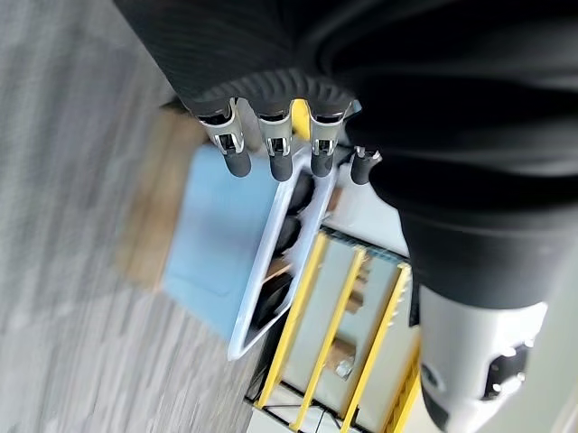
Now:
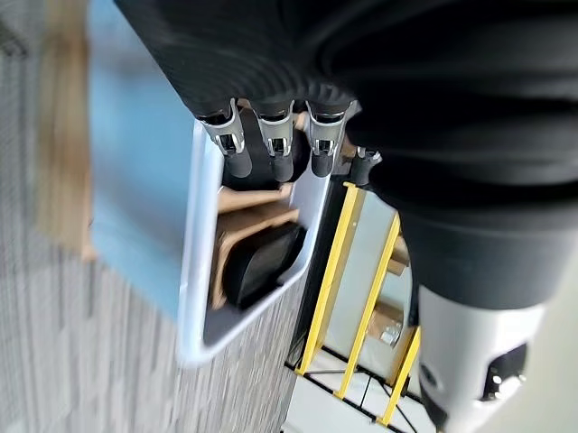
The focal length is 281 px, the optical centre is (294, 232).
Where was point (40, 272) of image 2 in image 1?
[102, 298]
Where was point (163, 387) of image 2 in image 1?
[151, 404]
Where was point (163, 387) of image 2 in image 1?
[152, 405]
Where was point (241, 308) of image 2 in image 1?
[258, 327]
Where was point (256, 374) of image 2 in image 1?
[219, 405]
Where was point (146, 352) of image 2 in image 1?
[147, 370]
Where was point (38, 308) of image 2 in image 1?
[93, 326]
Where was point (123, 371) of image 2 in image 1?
[129, 385]
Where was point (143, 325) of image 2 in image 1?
[151, 345]
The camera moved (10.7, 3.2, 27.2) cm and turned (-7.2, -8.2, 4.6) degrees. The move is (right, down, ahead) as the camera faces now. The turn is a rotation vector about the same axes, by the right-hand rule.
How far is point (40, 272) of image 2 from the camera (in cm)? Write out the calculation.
In image 1: (102, 298)
Lens distortion: small
Corrected for the turn = (102, 298) rotated by (7.2, 8.2, -4.6) degrees = (163, 270)
Shift in x = 163 - 40 = 123 px
Pixels from centre = 163 - 294 = -131 px
Depth = (focal length · move right - pixels from centre · move ahead) / shift = (281 · 10.7 - (-131) · 27.2) / 123 = (3006.7 - (-3563.2)) / 123 = 6569.9 / 123 = 53.4 cm
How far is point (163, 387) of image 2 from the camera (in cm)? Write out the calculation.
In image 1: (151, 404)
Lens distortion: small
Corrected for the turn = (151, 404) rotated by (7.2, 8.2, -4.6) degrees = (217, 359)
Shift in x = 217 - 163 = 54 px
Pixels from centre = 217 - 294 = -77 px
Depth = (focal length · move right - pixels from centre · move ahead) / shift = (281 · 10.7 - (-77) · 27.2) / 54 = (3006.7 - (-2094.4)) / 54 = 5101.1 / 54 = 94.5 cm
